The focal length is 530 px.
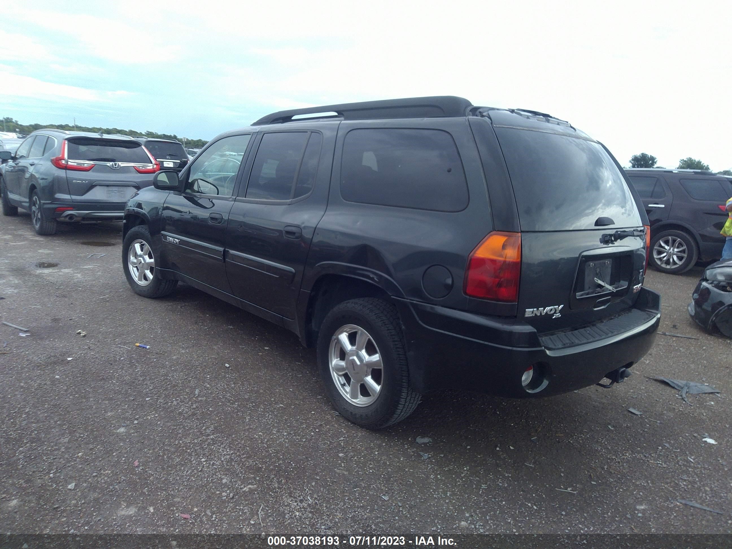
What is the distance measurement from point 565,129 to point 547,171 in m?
0.67

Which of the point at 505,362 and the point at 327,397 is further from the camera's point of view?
the point at 327,397

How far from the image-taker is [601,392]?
4.05 m

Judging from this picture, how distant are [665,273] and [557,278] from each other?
24.4ft

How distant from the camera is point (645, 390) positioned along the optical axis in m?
4.12

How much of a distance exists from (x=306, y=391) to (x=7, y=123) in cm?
7070

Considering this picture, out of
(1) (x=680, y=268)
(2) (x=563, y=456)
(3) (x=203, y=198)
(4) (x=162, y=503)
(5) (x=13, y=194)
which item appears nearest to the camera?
(4) (x=162, y=503)

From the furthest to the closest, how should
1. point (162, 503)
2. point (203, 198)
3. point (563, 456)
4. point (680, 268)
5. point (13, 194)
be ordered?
point (13, 194) > point (680, 268) > point (203, 198) > point (563, 456) > point (162, 503)

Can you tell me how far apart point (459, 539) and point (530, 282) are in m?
1.26

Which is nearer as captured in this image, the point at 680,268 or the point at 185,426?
the point at 185,426

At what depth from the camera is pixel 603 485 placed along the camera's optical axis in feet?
9.43

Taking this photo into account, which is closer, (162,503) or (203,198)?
(162,503)

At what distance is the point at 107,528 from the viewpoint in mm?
2369

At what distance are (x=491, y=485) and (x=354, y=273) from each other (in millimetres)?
1405

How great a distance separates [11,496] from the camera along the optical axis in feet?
8.28

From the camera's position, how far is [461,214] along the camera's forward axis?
8.98 feet

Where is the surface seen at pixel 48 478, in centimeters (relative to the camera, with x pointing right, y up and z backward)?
(-161, -104, -267)

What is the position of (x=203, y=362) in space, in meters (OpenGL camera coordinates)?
(-1.29, -0.70, -4.19)

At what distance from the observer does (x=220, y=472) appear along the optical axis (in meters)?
2.79

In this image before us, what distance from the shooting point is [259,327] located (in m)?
5.10

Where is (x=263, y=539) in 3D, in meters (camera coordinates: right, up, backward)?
(-0.46, -1.19, -2.37)

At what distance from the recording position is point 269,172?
408 centimetres

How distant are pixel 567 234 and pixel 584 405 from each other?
1612 millimetres
